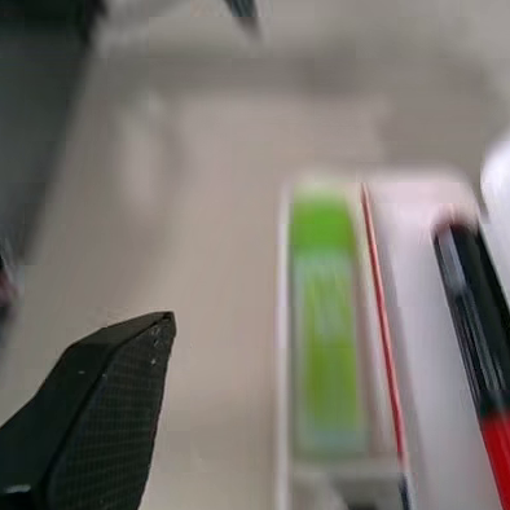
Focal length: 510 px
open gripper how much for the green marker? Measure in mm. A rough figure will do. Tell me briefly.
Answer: Close to 24 millimeters.
